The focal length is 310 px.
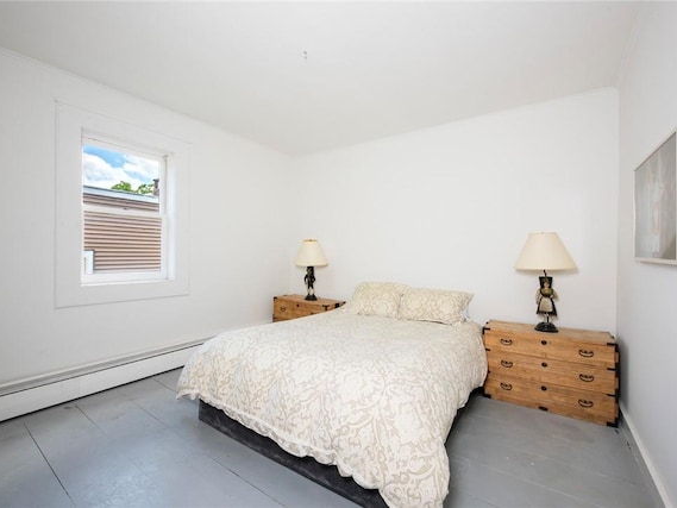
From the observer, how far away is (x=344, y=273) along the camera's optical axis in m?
4.07

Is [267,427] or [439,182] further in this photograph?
[439,182]

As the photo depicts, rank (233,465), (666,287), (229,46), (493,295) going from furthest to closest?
(493,295)
(229,46)
(233,465)
(666,287)

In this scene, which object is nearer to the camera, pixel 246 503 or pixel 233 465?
pixel 246 503

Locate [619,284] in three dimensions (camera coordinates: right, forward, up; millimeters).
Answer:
(2161, 2447, -238)

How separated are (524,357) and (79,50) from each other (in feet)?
13.0

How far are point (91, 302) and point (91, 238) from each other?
56 centimetres

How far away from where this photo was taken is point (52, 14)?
1.86m

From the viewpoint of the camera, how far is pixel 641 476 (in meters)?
1.67

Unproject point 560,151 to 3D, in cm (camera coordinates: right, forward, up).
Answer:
(194, 276, 89)

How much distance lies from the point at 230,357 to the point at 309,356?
0.57 metres

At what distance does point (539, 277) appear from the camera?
2.75 m

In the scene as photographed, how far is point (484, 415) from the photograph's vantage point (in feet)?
7.63

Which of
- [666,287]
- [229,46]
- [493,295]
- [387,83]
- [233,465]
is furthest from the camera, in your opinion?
[493,295]

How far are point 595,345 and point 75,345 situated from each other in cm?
394

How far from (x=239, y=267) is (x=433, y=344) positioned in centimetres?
253

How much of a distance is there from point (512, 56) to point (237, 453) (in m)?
3.14

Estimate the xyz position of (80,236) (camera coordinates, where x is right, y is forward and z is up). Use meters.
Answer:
(-2.10, 2.53, 0.14)

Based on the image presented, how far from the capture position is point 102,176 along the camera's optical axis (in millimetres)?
2790

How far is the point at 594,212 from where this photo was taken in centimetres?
263

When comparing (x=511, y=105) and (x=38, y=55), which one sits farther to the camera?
(x=511, y=105)

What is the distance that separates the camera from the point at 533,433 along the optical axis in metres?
2.08

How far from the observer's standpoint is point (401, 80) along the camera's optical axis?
2507mm
